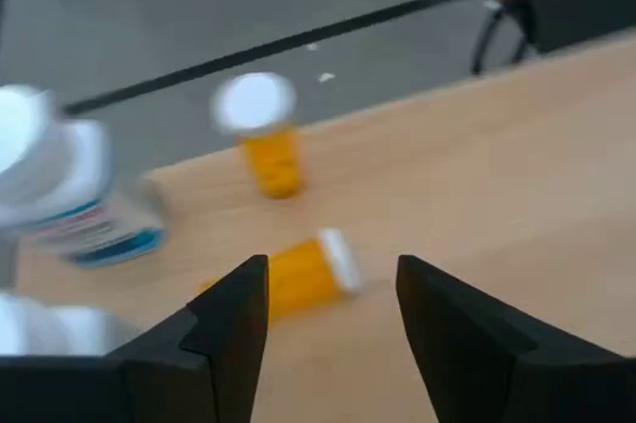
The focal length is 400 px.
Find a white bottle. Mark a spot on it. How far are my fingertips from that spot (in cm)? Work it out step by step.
Where the fingertips would meet: pixel (332, 275), depth ~ 11.0 cm
White bottle: pixel (20, 158), depth ~ 12.2 cm
Forward = object depth - fingertip depth = 12.2 - 11.0 = 1.2 cm
Right of the fingertips ~ -9.5 cm
Down from the fingertips ~ -3.4 cm
Total distance = sqrt(forward**2 + right**2 + down**2) = sqrt(1.2**2 + (-9.5)**2 + (-3.4)**2) = 10.2 cm
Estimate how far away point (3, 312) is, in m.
0.099
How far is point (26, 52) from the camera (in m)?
1.832
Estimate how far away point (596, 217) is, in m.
0.168
